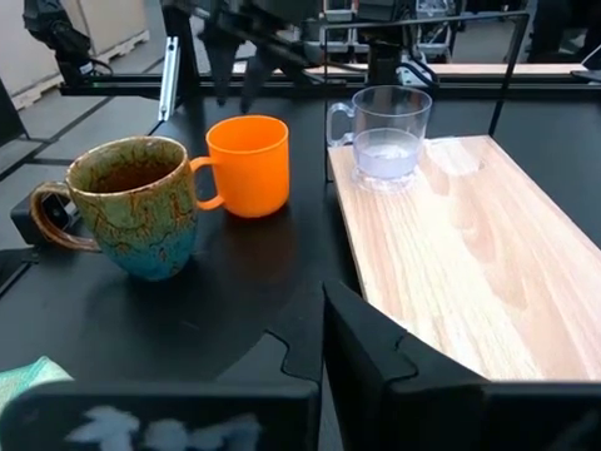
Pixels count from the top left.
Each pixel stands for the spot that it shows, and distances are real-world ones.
The spot at x=102, y=103 and the spot at x=145, y=263 sit about 304.9 cm from each other.
The distance from the spot at x=164, y=346 to the spot at x=187, y=199 is 12.2 cm.
Measured from the camera, the spot at x=157, y=357 is 31.4 cm away.
In this photo, of the spot at x=542, y=228 and the spot at x=102, y=103, the one closer to the camera is the spot at x=542, y=228.
The spot at x=542, y=228 lies at a distance from the spot at x=157, y=357 of about 34.4 cm.
